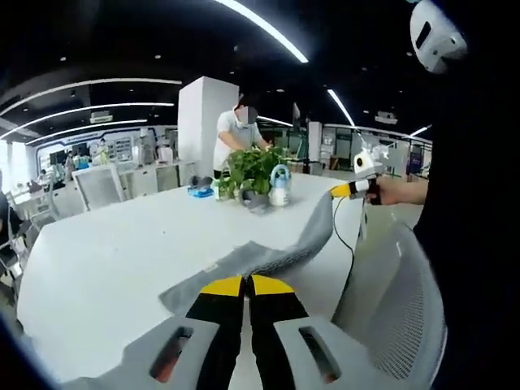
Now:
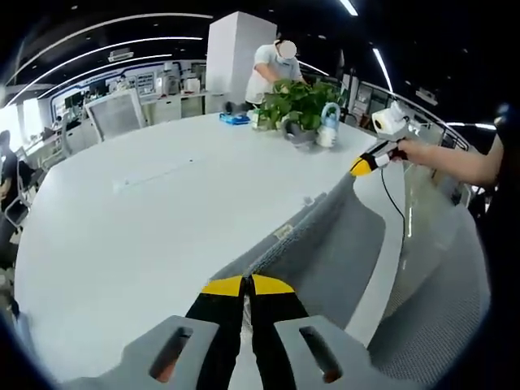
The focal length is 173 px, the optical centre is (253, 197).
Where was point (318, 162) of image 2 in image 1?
[269, 222]
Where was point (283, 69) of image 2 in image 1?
[244, 133]
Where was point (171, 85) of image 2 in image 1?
[146, 155]
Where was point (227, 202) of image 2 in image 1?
[190, 265]
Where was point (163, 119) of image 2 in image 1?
[140, 191]
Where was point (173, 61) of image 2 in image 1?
[148, 127]
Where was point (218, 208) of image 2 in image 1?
[183, 270]
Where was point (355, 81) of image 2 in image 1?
[318, 126]
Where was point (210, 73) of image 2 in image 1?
[181, 141]
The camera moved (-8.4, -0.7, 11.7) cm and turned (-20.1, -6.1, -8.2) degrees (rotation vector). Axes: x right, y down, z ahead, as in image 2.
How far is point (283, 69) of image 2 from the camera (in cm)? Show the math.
In image 1: (244, 133)
Lens distortion: too large to triangulate
Depth by eye ~ 124.1 cm
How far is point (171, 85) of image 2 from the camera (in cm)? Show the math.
In image 1: (146, 155)
Lens distortion: too large to triangulate
Depth by eye ~ 256.1 cm
